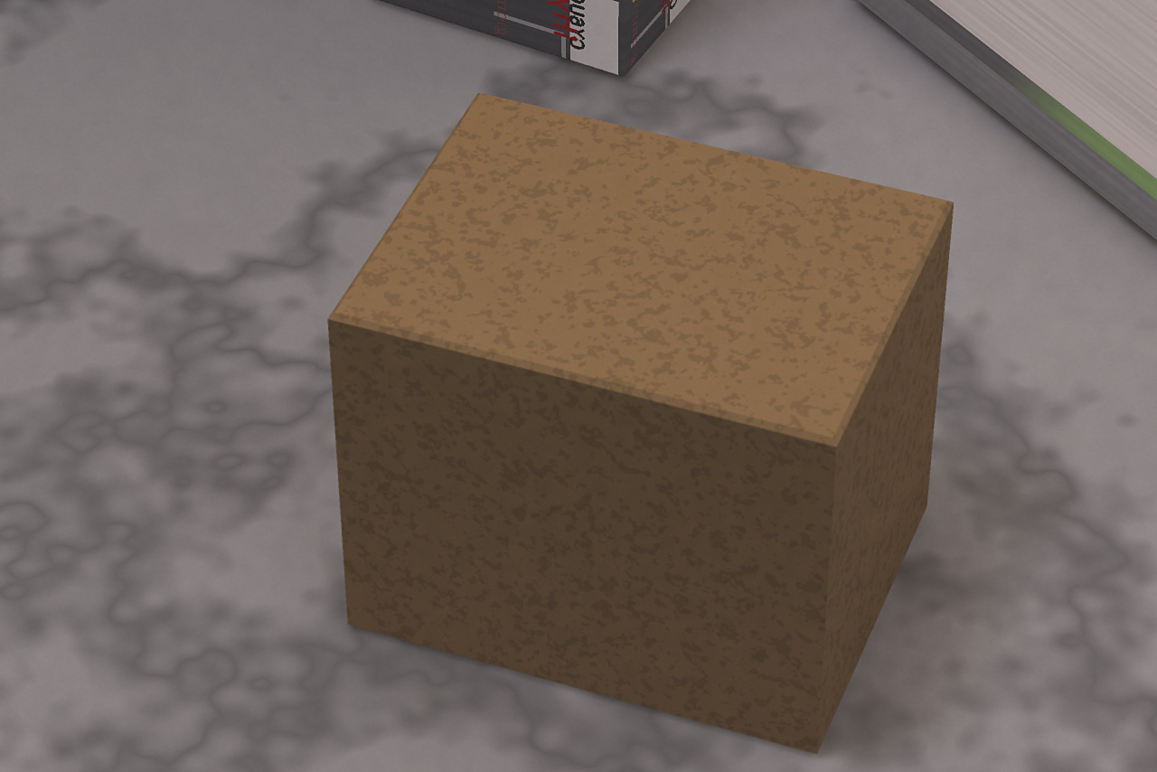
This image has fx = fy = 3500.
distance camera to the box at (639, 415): 48.9 cm
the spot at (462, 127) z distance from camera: 53.1 cm
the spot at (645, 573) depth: 50.9 cm
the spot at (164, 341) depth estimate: 59.2 cm
